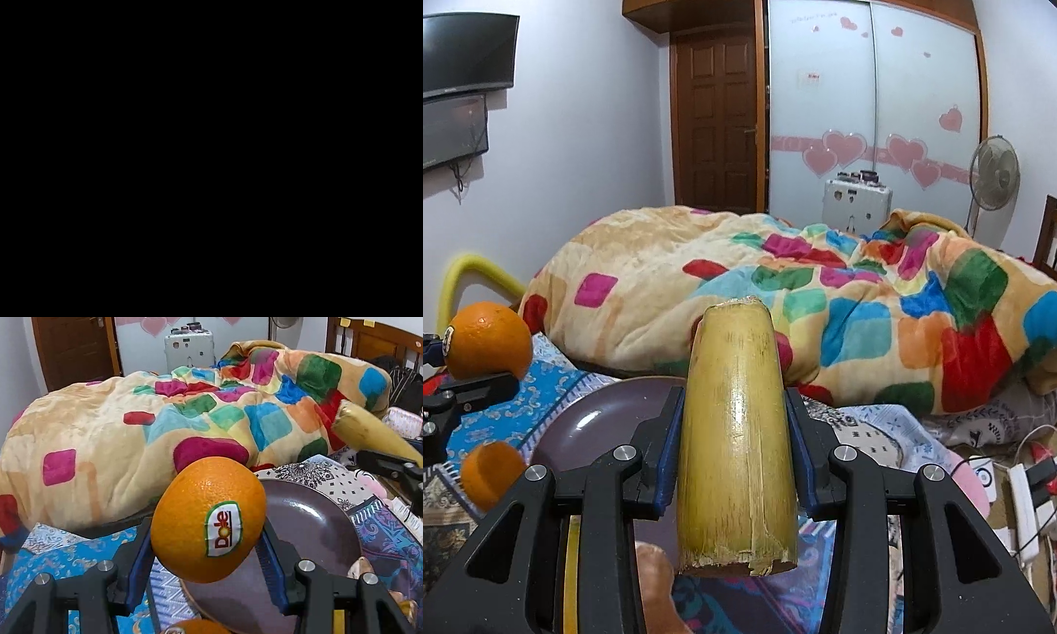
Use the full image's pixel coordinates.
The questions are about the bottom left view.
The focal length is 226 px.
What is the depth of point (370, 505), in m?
0.25
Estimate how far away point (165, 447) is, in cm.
41.9
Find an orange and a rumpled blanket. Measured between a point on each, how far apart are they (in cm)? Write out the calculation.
Orange: pixel (209, 519), depth ≈ 8.3 cm
Rumpled blanket: pixel (170, 419), depth ≈ 48.1 cm
Difference across the image ≈ 14.4 cm
Depth difference = 48.1 − 8.3 = 39.8 cm
Total distance = √(difference across the image² + depth difference²) = √(14.4² + 39.8²) = 42.3 cm
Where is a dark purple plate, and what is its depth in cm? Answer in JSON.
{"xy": [308, 521], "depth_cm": 23.6}
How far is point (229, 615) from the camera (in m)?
0.16
